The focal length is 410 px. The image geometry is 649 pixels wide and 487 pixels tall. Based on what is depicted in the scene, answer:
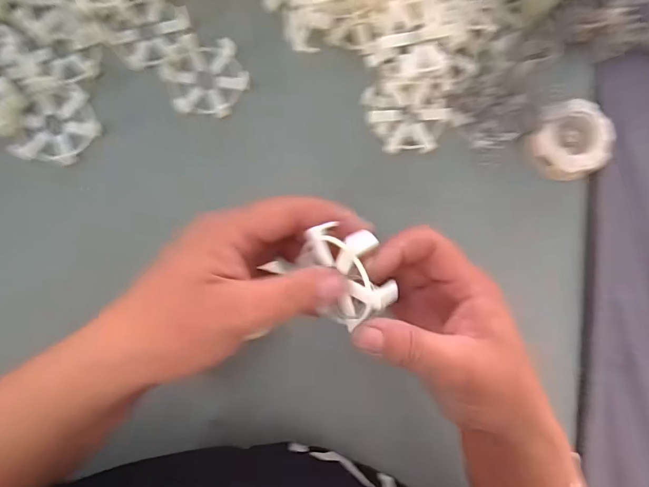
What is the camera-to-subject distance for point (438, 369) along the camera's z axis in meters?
0.21

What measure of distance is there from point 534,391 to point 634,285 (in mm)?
186

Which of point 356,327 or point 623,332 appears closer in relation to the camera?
point 356,327

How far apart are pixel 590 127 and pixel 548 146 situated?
0.109ft

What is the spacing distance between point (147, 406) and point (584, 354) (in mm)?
337

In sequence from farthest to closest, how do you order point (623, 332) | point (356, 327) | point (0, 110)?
point (623, 332) > point (0, 110) > point (356, 327)

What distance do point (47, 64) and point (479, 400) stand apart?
0.35 metres

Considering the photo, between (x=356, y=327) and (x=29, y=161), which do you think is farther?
(x=29, y=161)

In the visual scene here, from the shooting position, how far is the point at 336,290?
0.724ft

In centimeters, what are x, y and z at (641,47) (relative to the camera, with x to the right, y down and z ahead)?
(25.7, -15.8, 33.6)

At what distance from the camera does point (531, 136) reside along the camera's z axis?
1.105 ft

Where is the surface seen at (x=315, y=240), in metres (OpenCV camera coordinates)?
(-0.005, -0.002, 0.224)

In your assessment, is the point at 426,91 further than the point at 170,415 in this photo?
Yes

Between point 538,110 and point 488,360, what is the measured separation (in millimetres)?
218

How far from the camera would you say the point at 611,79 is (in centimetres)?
34.5

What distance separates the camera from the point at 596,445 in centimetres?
33.5

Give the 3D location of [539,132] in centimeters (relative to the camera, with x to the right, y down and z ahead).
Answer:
(17.3, -8.9, 33.4)

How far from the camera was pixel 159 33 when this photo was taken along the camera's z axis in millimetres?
308

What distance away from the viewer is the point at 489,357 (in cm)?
22.0

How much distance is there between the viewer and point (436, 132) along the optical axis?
31.8 cm

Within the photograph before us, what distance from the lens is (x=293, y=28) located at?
0.32 metres

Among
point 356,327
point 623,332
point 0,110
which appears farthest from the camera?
point 623,332

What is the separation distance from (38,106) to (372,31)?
0.25m
